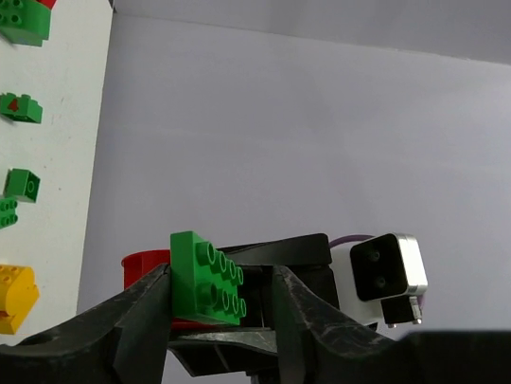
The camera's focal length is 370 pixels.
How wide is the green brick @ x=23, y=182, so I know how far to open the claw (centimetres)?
~3.6 cm.

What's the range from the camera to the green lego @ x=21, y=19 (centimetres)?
~37.1 cm.

